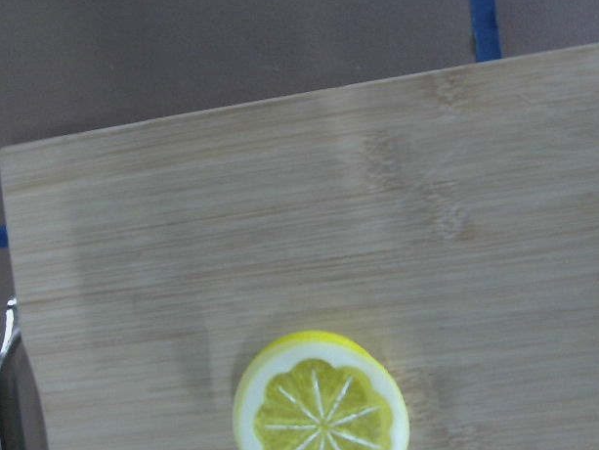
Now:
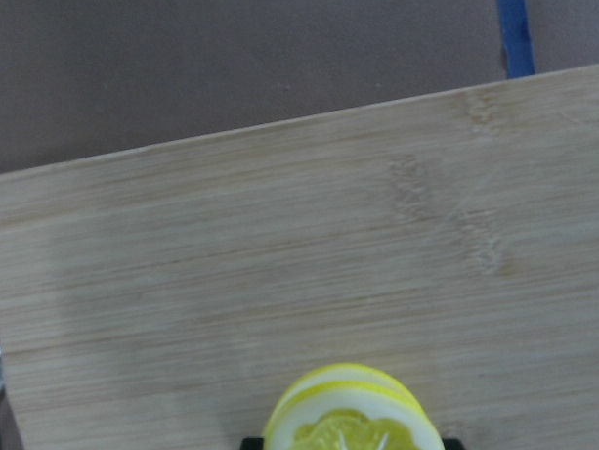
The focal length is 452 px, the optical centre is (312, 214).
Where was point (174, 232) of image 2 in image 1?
[171, 197]
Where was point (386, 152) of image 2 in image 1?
[361, 127]
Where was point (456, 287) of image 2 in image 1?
[421, 249]
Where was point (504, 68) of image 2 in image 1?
[473, 54]
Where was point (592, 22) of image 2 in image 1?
[555, 12]
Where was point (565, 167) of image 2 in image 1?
[521, 143]
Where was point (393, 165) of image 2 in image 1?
[367, 140]
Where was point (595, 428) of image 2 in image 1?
[542, 378]
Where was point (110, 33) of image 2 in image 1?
[116, 18]
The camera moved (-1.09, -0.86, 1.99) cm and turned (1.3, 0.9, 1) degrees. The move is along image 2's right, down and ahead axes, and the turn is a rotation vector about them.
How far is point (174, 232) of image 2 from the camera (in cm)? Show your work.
In image 1: (171, 197)
Lens distortion: small
With the camera's turn undone = (171, 197) rotated by (-1.3, -0.9, -1) degrees = (163, 210)
Disparity in y = 210 - 232 = -22 px
Pixels from centre = 210 - 214 = -4 px
Depth = (focal length * move down - pixels from centre * move ahead) / disparity = (452 * (-0.86) - (-4) * 1.99) / (-22) = (-388.72 - (-7.96)) / (-22) = -380.76 / (-22) = 17.3 cm
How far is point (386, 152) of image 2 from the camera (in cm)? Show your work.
In image 1: (361, 127)
Lens distortion: small
With the camera's turn undone = (361, 127) rotated by (-1.3, -0.9, -1) degrees = (352, 137)
Disparity in x = 352 - 386 = -34 px
Pixels from centre = 352 - 312 = 40 px
Depth = (focal length * move right - pixels from centre * move ahead) / disparity = (452 * (-1.09) - 40 * 1.99) / (-34) = (-492.68 - 79.6) / (-34) = -572.28 / (-34) = 16.8 cm
